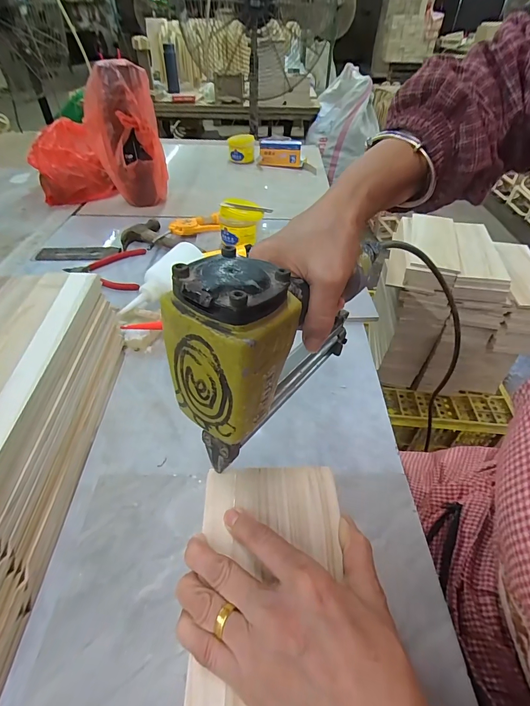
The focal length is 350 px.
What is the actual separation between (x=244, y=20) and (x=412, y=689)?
69.07 inches

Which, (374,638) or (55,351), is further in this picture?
(55,351)

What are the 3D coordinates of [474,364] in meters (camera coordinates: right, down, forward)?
(0.516, 0.028, 0.869)

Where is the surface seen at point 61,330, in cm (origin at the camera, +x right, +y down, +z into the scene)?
(-19.0, -2.1, 33.1)

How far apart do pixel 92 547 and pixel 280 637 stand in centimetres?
19.7

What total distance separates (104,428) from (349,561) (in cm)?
29.2

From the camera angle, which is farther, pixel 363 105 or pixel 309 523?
pixel 363 105

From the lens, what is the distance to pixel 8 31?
1278 millimetres

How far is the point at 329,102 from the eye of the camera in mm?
1684

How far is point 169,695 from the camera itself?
0.773 ft

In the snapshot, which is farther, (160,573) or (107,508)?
(107,508)

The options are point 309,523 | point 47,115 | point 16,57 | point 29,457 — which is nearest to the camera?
point 309,523

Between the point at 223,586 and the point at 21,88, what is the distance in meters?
2.068

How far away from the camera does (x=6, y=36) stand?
1.290 meters

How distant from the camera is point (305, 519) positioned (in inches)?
10.08

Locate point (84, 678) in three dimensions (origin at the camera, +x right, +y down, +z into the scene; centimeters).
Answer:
(-12.2, 22.0, 23.9)

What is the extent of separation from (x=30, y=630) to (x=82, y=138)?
0.994 meters

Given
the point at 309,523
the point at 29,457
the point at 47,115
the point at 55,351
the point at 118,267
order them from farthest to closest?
the point at 47,115, the point at 118,267, the point at 55,351, the point at 29,457, the point at 309,523

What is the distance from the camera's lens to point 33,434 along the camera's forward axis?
28.7 cm

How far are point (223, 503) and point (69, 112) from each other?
6.330 ft

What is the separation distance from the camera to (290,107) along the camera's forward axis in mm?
1726

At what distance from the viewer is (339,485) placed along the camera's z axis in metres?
0.341

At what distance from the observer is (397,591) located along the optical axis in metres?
0.277
